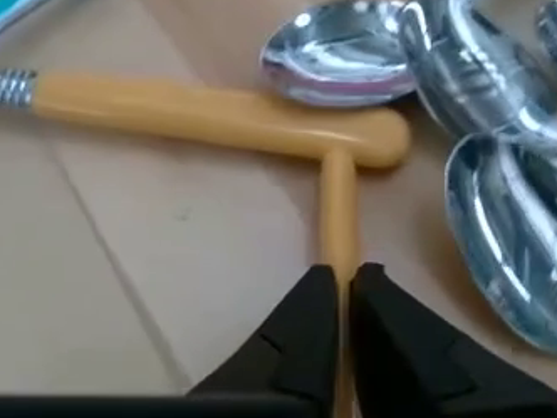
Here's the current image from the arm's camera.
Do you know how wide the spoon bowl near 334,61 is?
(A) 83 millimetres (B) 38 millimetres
B

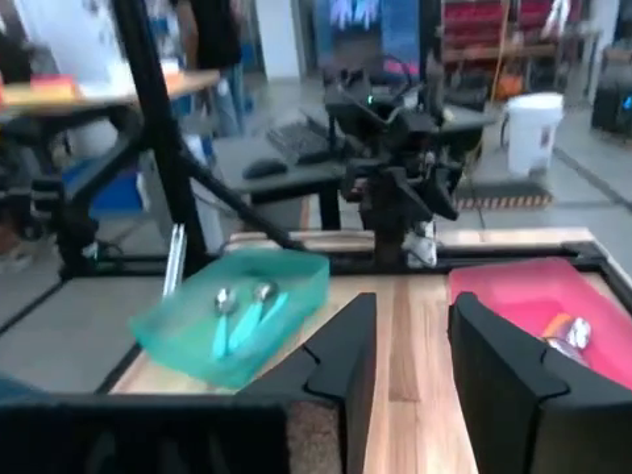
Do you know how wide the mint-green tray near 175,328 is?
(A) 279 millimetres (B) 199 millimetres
A

